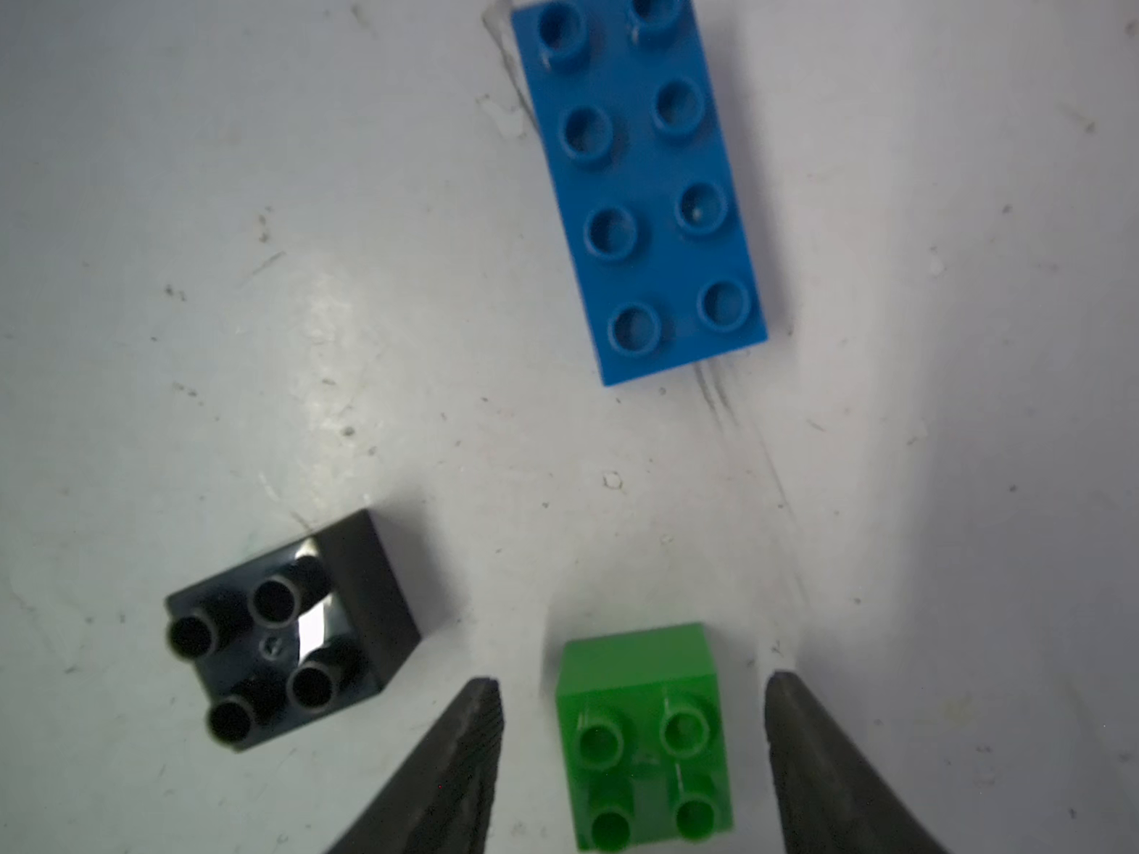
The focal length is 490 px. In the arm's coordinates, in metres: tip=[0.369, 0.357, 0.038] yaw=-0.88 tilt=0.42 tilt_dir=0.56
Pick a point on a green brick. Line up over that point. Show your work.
Green brick: pixel (638, 683)
Going straight down, the gripper lands at: (629, 700)
Error right in the picture ≈ 0.001 m
Error up in the picture ≈ 0.003 m
Picture right, in the arm's axes = (cos(yaw), sin(yaw)) = (cos(-0.88), sin(-0.88)) = (0.637, -0.771)
Picture up, in the arm's axes = (-sin(yaw), cos(yaw)) = (0.771, 0.637)
Move = error right · picture right + error up · picture up = 0.001 · (0.637, -0.771) + 0.003 · (0.771, 0.637) = (0.003, 0.001) m
Target = tip + move = (0.369, 0.357) + (0.003, 0.001) = (0.372, 0.358) m
Distance to move = √(0.003² + 0.001²) = 0.003 m
Lined up to begin with (within 0.02 m)? 0.003 < 0.02, so yes
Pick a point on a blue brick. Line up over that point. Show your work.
Blue brick: pixel (614, 56)
Going straight down, the gripper lands at: (629, 700)
Error right in the picture ≈ -0.004 m
Error up in the picture ≈ 0.113 m
Picture right, in the arm's axes = (cos(yaw), sin(yaw)) = (cos(-0.88), sin(-0.88)) = (0.637, -0.771)
Picture up, in the arm's axes = (-sin(yaw), cos(yaw)) = (0.771, 0.637)
Move = error right · picture right + error up · picture up = -0.004 · (0.637, -0.771) + 0.113 · (0.771, 0.637) = (0.085, 0.075) m
Target = tip + move = (0.369, 0.357) + (0.085, 0.075) = (0.454, 0.432) m
Distance to move = √(0.085² + 0.075²) = 0.113 m
Lined up to begin with (within 0.02 m)? 0.113 ≥ 0.02, so no
